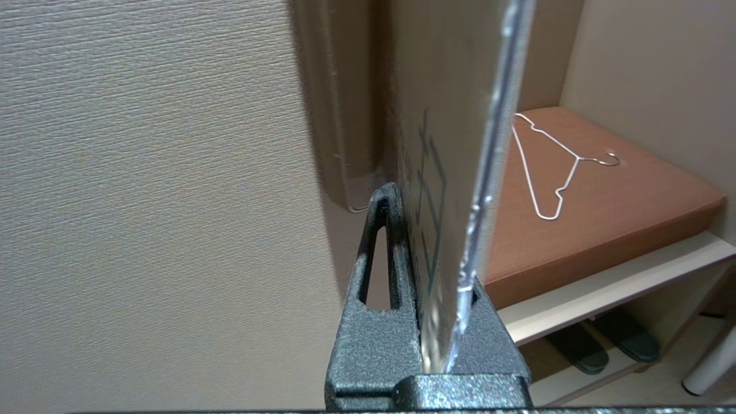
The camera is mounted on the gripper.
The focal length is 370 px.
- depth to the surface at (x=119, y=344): 0.176 m
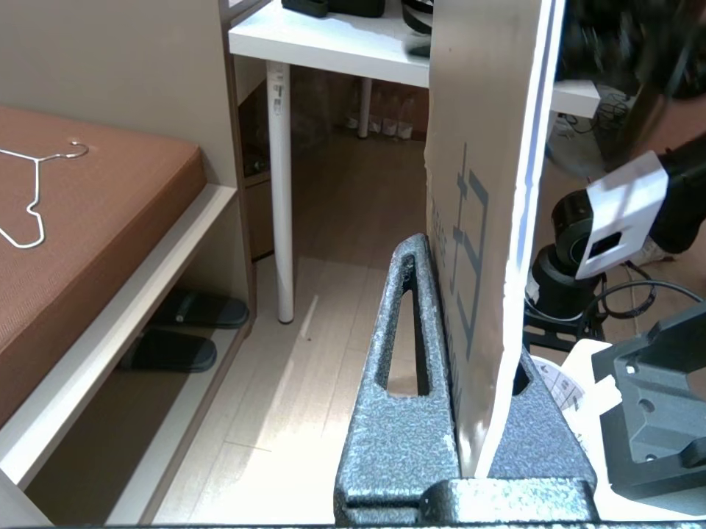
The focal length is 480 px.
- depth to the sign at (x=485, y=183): 0.072 m
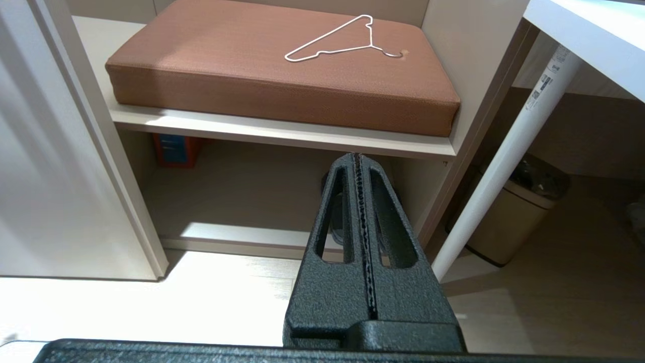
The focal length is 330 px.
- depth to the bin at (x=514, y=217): 0.837 m
